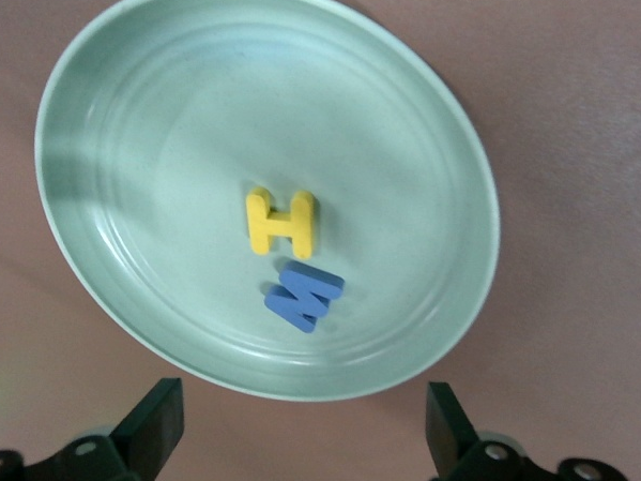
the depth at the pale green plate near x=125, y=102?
I'd estimate 17.5 cm.

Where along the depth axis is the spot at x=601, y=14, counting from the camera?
Somewhere near 13.6 cm.

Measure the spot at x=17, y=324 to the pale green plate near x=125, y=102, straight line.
Around 20.3 cm, point to point.

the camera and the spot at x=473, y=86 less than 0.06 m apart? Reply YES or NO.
NO

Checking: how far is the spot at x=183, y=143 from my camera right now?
About 18.6 cm.

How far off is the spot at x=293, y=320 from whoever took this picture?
Looks like 21.9 cm.

